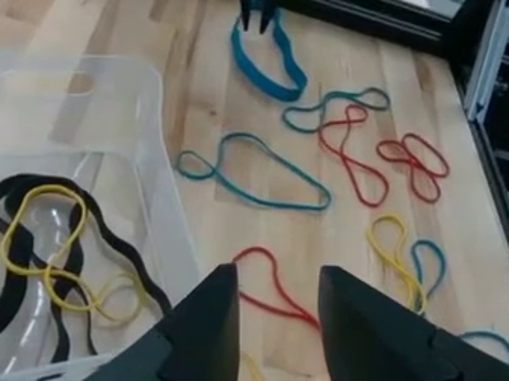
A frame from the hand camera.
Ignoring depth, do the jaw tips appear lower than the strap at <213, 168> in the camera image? yes
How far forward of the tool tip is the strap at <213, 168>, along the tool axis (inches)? 11.1 inches
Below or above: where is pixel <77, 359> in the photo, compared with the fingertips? below
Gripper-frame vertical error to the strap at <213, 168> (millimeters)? 54 millimeters down
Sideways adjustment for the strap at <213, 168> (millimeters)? 30 millimeters to the left
